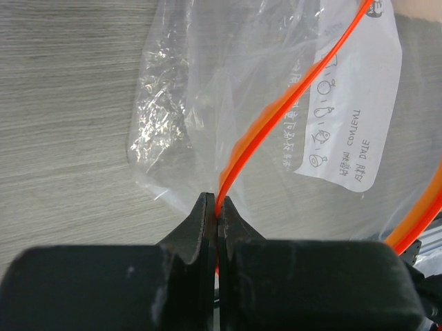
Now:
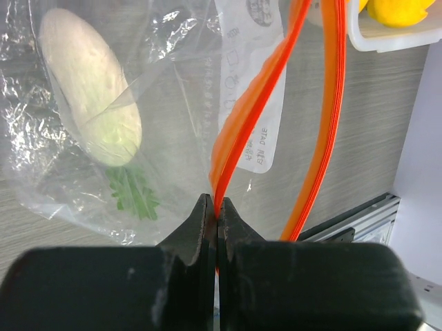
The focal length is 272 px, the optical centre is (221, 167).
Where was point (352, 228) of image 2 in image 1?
[418, 240]
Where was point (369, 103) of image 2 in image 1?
out of view
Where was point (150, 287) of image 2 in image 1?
on the gripper
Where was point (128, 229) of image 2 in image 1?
hidden
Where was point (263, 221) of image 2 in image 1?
[320, 223]
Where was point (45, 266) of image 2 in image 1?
on the gripper
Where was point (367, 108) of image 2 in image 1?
out of view
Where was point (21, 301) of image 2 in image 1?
on the gripper
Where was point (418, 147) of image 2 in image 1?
out of view
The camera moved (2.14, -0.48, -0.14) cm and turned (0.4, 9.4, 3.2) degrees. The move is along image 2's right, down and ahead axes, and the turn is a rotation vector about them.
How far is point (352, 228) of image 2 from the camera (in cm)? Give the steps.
Same point in image 1: (418, 240)
Lens distortion: small
With the camera's turn undone = (418, 240) rotated by (-0.4, -9.4, -3.2) degrees = (360, 226)
Disparity in x = 360 - 352 = 8 px, too small to triangulate
Depth by eye ≈ 64.8 cm
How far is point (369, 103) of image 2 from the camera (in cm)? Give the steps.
Same point in image 1: out of view, so can't triangulate
Depth by eye ≈ 52.4 cm
